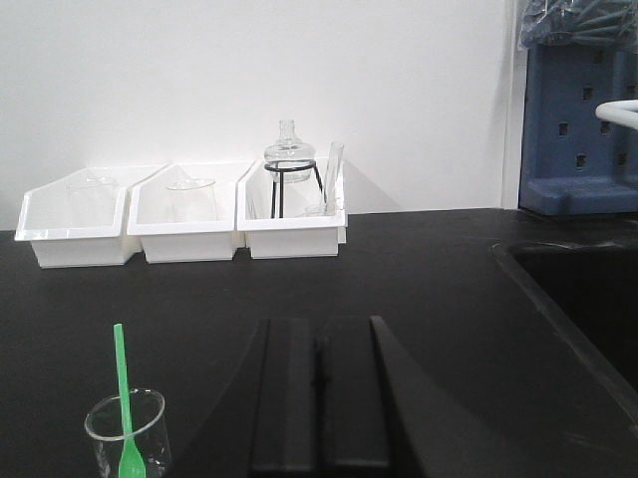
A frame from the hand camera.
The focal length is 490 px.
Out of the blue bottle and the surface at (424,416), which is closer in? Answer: There isn't a blue bottle in this view.
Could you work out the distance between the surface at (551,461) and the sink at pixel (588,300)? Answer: roughly 34.9 cm
